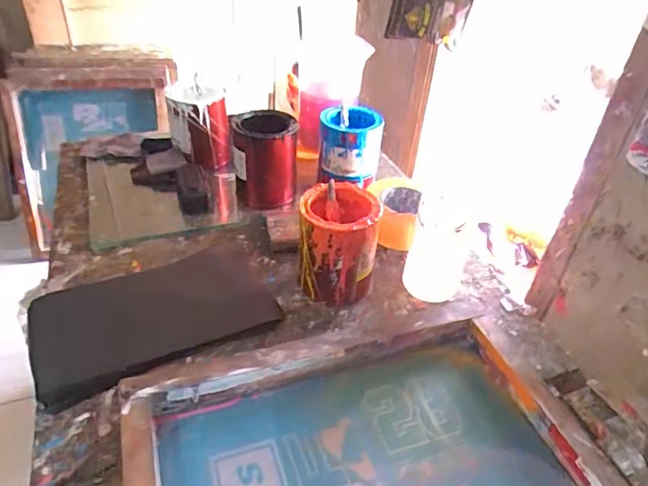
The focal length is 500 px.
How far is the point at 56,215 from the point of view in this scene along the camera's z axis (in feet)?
2.666

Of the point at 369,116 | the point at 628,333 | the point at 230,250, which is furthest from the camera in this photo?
the point at 369,116

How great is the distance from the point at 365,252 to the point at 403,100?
0.514m

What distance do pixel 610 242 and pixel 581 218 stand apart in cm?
5.2

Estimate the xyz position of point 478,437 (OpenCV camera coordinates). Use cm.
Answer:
(17.2, 21.6, 54.8)

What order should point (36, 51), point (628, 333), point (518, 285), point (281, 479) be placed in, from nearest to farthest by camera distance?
point (281, 479) → point (628, 333) → point (518, 285) → point (36, 51)

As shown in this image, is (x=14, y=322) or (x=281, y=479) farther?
(x=14, y=322)

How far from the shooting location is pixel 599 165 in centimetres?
63.6

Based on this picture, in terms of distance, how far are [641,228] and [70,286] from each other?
755mm

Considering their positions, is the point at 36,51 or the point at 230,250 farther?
the point at 36,51

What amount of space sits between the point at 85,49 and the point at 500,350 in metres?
1.574

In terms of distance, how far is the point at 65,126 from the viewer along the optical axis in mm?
1460

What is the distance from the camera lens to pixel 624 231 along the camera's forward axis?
0.626m

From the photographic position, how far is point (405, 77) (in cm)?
100.3

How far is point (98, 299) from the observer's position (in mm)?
674

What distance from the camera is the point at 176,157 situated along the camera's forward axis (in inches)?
36.31

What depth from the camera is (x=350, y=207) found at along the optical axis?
68.9 cm

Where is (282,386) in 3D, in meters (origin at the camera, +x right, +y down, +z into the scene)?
(-0.048, 0.167, 0.580)

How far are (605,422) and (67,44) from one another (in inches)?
68.61

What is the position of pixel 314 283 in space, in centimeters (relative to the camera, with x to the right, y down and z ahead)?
(-1.2, 5.6, 68.9)

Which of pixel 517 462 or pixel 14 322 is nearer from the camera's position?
pixel 517 462

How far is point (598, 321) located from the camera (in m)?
0.684

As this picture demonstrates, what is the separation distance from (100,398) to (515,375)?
47.4cm
